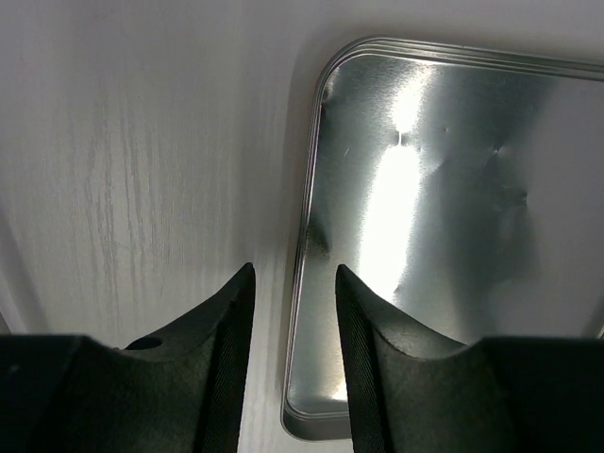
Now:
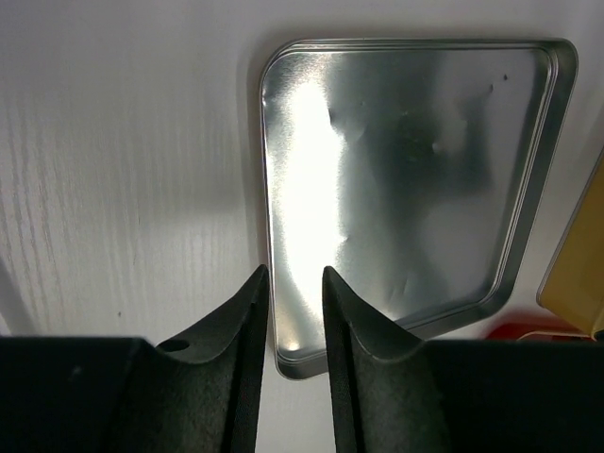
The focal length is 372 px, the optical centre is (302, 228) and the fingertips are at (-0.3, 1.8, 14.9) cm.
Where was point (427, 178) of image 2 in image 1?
[512, 233]
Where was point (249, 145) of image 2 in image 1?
[294, 164]
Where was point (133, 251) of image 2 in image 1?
[162, 282]
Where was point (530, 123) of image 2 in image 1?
out of view
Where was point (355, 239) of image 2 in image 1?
[407, 291]
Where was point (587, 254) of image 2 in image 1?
out of view
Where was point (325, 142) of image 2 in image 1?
[389, 168]
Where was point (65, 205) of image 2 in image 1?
[95, 228]
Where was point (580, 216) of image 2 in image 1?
out of view
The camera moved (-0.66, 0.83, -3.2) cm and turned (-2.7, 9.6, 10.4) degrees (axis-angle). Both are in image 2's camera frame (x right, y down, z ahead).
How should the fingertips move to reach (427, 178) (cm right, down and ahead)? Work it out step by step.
Match in image 1: (512, 233)
Lens distortion: small
Without the rotation = (512, 233) rotated by (2.7, -9.6, -10.4) degrees = (433, 186)
Disparity in y = 186 - 178 = 8 px, too small to triangulate
Depth ~ 21.4 cm
Right of the camera = (x - centre x) * depth / focal length = (427 - 302) * 21.4 / 372 = 7.2 cm
Down from the camera = (y - centre y) * depth / focal length = (178 - 228) * 21.4 / 372 = -2.9 cm
Offset = (right, down, depth) - fingertips = (7.2, -2.9, 21.4) - (-0.3, 1.8, 14.9) = (7.5, -4.7, 6.5) cm
Would the fingertips close on that exact spot? no
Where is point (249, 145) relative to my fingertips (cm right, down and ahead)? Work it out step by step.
Match in image 1: (294, 164)
Lens distortion: small
Without the rotation = (294, 164) rotated by (2.7, -9.6, -10.4) degrees = (217, 153)
Disparity in x = 217 - 249 = -32 px
Pixels from centre = 217 - 302 = -85 px
Depth = (focal length * move right - pixels from centre * move ahead) / disparity = (372 * (-0.66) - (-85) * (-3.2)) / (-32) = (-245.52 - 272) / (-32) = -517.52 / (-32) = 16.2 cm
Right of the camera = (x - centre x) * depth / focal length = (249 - 302) * 16.2 / 372 = -2.3 cm
Down from the camera = (y - centre y) * depth / focal length = (145 - 228) * 16.2 / 372 = -3.6 cm
Offset = (right, down, depth) - fingertips = (-2.3, -3.6, 16.2) - (-0.3, 1.8, 14.9) = (-2.0, -5.4, 1.3) cm
Would the fingertips close on that exact spot? no
